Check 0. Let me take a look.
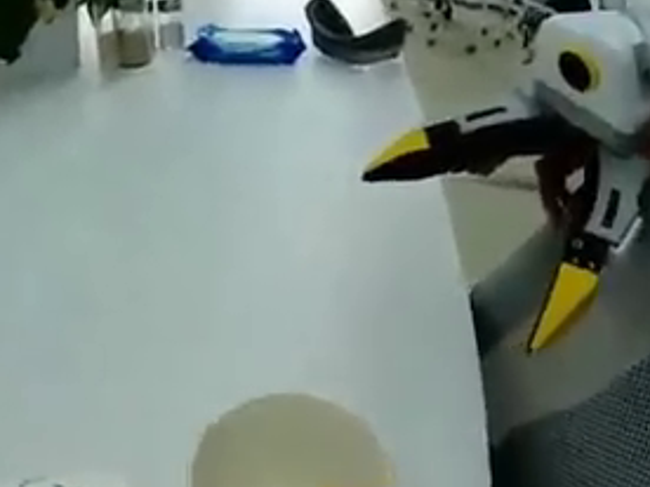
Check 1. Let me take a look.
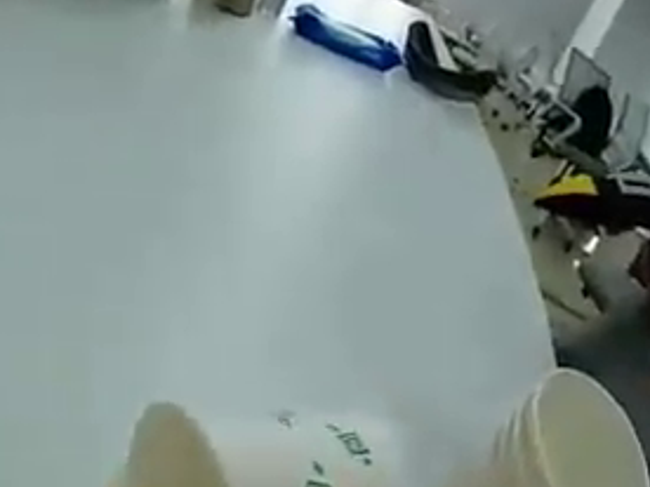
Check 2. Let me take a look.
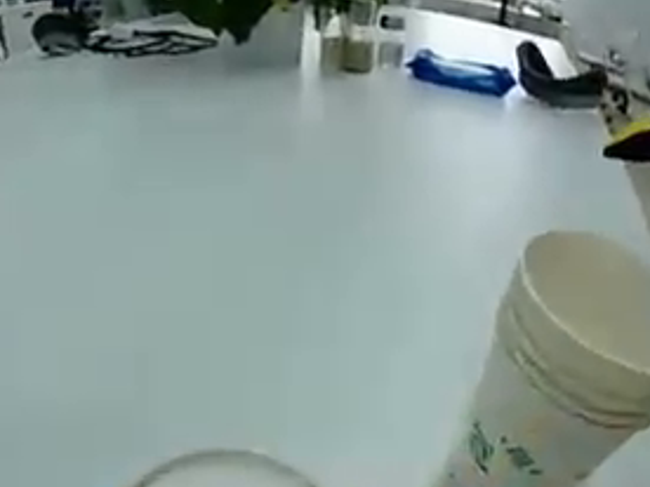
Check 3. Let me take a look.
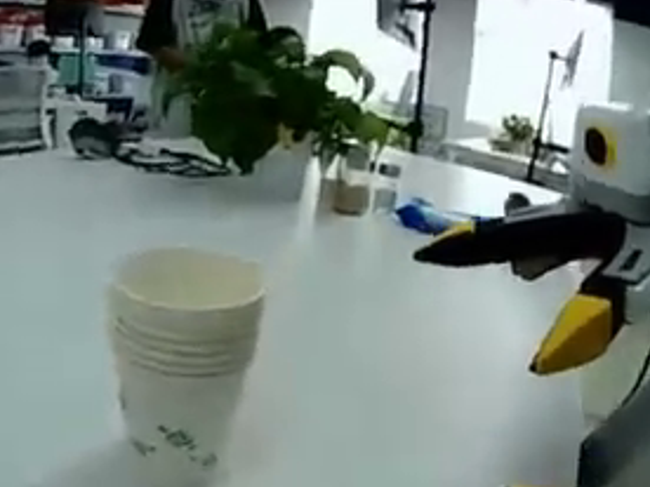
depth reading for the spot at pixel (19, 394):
26.9 cm
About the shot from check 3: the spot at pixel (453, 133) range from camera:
557.6 cm
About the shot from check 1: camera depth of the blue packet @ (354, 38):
70.5 cm
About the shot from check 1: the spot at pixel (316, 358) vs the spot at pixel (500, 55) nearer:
the spot at pixel (316, 358)
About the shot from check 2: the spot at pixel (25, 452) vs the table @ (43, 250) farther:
the table @ (43, 250)
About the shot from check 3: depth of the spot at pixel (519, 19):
501.6 cm
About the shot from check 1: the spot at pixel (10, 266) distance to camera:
20.3 cm
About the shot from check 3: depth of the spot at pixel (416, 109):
225.9 cm
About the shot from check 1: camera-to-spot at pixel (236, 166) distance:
35.3 cm
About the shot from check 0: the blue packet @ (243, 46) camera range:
70.3 cm
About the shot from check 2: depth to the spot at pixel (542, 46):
142.9 cm
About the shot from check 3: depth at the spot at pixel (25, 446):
22.7 cm
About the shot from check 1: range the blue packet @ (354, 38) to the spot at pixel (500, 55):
409.3 cm
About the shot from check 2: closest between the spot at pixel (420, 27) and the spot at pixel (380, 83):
the spot at pixel (380, 83)
